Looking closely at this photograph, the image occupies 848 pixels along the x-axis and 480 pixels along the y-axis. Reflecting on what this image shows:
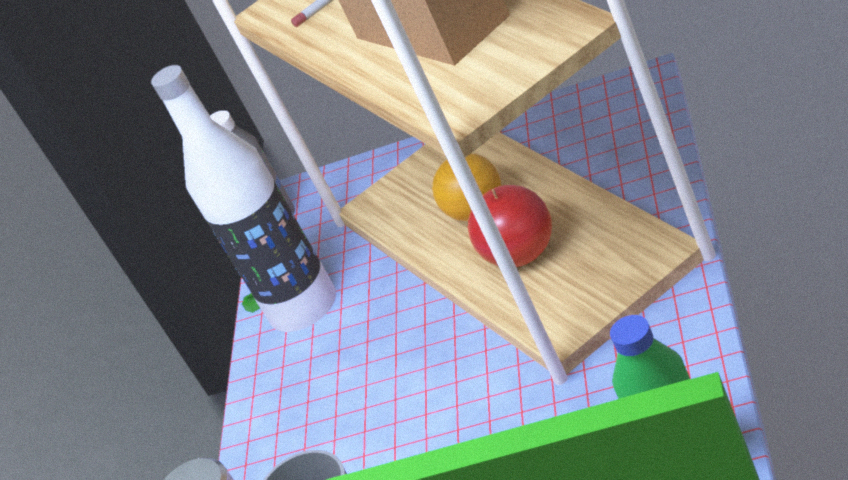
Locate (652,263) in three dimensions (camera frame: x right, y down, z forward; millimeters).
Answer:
(208, 21, 1455)

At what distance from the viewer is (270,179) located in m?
1.531

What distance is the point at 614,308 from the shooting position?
1430 millimetres

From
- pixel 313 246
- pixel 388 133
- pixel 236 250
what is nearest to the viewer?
pixel 236 250

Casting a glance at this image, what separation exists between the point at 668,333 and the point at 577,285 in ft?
0.353

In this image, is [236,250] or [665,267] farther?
[236,250]

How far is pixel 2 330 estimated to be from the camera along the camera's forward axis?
327.1 centimetres

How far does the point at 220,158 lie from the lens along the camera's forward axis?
1.486m

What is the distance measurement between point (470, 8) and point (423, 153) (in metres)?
0.407

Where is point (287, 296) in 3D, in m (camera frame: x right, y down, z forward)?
(-0.135, 0.056, 1.576)

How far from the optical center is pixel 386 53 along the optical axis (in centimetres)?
139.4

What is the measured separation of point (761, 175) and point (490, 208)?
135.8 cm

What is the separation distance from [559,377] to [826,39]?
1741 mm

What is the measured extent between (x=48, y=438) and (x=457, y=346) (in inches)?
64.69

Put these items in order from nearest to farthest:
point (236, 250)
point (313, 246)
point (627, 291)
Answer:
point (627, 291) → point (236, 250) → point (313, 246)

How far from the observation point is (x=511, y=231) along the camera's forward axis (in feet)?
4.835

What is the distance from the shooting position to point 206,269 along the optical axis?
113.62 inches

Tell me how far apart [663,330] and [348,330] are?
33.0 centimetres

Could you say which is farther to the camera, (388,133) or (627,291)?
(388,133)

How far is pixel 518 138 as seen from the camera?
67.13 inches

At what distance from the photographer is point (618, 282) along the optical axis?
145.3cm

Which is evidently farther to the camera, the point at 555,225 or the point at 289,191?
the point at 289,191

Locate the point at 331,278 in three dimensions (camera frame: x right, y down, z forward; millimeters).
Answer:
(-95, 40, 1647)
